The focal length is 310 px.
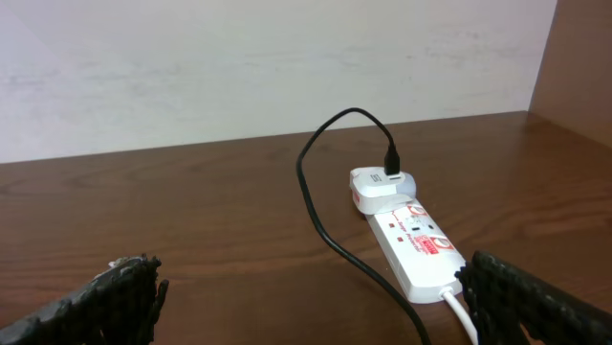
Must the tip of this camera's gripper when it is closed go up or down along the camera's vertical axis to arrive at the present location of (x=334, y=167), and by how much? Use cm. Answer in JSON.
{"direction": "up", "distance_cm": 4.1}

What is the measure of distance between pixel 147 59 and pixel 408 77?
48.5 centimetres

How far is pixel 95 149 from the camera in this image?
1.962 feet

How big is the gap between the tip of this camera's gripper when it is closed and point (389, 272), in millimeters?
247

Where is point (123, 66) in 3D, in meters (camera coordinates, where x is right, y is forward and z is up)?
(-0.311, 0.534, 0.181)

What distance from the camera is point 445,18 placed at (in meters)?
0.57

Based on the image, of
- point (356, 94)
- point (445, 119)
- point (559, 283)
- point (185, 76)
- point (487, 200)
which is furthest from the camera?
point (445, 119)

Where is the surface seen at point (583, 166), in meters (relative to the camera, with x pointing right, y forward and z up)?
(0.434, 0.475, 0.007)

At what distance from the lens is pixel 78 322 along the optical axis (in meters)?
0.07

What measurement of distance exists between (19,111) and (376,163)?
24.92 inches

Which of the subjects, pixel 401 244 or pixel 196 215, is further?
pixel 196 215

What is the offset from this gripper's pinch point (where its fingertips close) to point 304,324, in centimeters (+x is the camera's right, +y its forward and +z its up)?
(0.2, 17.6, -9.9)

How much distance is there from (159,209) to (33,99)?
34.0cm

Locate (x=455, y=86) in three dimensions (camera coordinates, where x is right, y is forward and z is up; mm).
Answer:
(314, 634, 173)

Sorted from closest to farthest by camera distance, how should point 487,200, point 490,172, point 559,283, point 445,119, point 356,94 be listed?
1. point 559,283
2. point 487,200
3. point 490,172
4. point 356,94
5. point 445,119

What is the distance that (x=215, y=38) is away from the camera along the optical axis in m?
0.53

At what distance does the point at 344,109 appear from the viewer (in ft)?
2.04

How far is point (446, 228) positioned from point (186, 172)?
0.41 m

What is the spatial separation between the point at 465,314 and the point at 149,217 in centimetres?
38.6

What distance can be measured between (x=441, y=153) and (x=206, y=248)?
1.342ft

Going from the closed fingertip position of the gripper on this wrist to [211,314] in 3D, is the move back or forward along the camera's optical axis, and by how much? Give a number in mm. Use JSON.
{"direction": "forward", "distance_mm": 189}

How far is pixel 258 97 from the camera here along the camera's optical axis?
59.2 cm

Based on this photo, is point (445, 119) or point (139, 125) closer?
point (139, 125)

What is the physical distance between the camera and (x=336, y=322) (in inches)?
10.68

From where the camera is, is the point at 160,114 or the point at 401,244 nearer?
the point at 401,244

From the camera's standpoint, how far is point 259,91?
0.59 m

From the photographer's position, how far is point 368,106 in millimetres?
632
